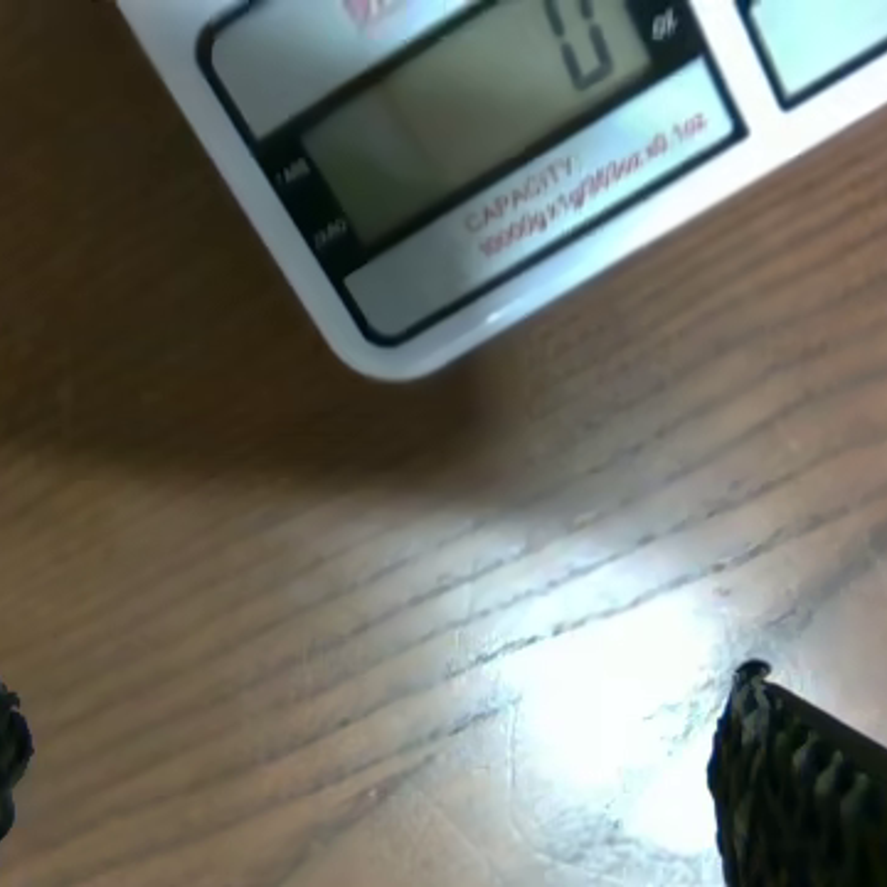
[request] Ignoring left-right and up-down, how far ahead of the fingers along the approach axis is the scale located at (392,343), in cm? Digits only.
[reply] 5.3
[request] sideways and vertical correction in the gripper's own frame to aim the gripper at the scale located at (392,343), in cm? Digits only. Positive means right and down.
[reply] (0.4, -3.0)
